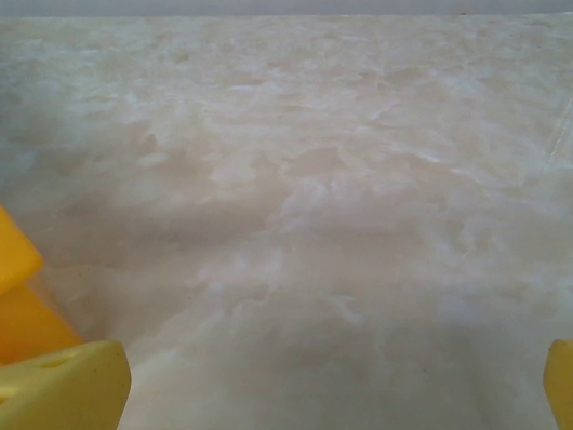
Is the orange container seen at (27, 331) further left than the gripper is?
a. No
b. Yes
b. Yes
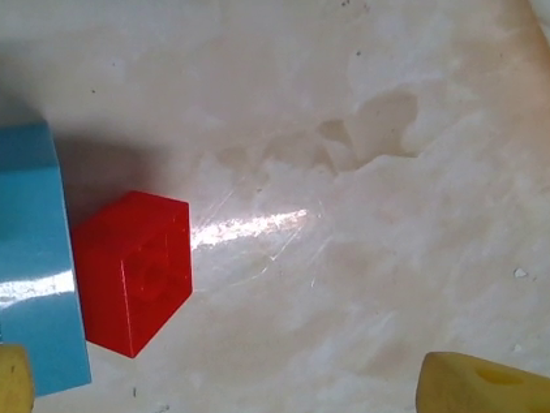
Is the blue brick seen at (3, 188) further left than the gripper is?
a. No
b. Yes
b. Yes
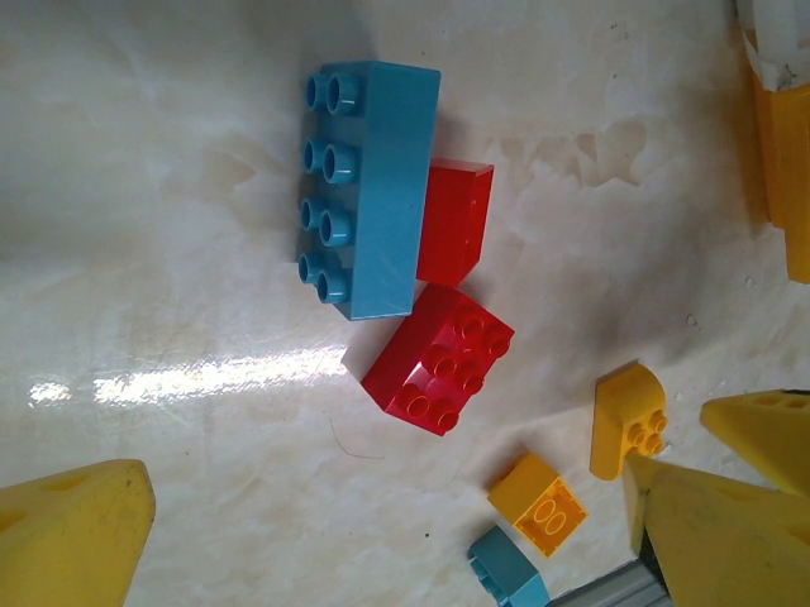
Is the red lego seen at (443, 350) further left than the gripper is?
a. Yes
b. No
b. No
